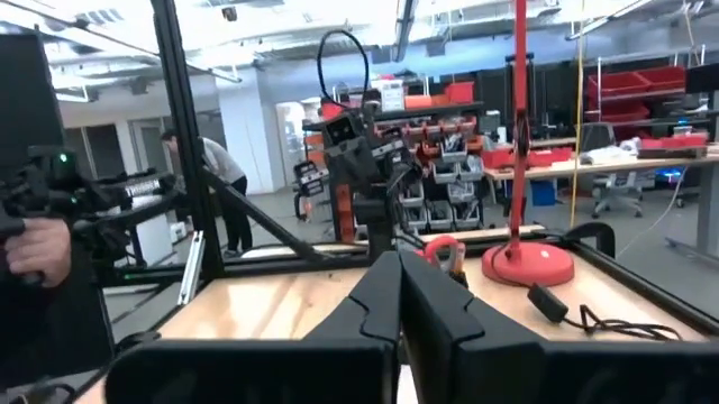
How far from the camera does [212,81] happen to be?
16.433 ft

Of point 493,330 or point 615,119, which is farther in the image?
point 615,119

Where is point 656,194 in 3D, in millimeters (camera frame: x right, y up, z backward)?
(3070, 102, -3740)

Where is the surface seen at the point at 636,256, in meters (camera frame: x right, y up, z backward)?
(1.937, -0.366, -2.535)

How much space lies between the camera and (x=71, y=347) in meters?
1.643

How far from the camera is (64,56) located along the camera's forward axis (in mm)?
4341

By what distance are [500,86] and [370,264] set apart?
12.140 ft

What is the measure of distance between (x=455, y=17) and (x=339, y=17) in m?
1.466

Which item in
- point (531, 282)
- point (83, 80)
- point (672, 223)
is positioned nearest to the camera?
point (531, 282)

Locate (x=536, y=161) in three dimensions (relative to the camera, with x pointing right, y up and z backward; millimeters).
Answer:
(1100, 274, -2275)

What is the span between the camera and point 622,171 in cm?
210.5

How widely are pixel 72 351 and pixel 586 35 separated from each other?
5.803 meters

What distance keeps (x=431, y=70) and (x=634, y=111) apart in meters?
2.317

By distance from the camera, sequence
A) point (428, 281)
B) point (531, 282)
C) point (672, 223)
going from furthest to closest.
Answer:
point (672, 223) > point (531, 282) > point (428, 281)

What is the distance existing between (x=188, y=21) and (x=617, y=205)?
199.20 inches

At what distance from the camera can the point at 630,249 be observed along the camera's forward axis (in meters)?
2.647

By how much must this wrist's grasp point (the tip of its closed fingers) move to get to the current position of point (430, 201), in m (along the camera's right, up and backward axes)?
(0.429, 0.038, -2.198)

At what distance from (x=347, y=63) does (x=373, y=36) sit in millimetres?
499

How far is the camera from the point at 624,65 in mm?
4145

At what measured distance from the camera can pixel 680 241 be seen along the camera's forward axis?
8.445 feet

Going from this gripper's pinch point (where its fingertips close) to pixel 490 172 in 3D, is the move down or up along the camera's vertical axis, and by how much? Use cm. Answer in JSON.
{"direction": "up", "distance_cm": 22.0}

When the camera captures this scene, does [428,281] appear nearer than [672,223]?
Yes

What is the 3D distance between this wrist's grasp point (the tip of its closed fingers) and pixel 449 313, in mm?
43

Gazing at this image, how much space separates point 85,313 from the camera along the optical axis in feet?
5.417

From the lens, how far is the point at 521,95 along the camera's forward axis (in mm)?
440

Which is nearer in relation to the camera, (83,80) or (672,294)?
(672,294)

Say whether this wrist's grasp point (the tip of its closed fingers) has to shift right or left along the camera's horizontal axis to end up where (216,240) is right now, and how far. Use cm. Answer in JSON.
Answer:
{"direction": "left", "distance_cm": 30.9}
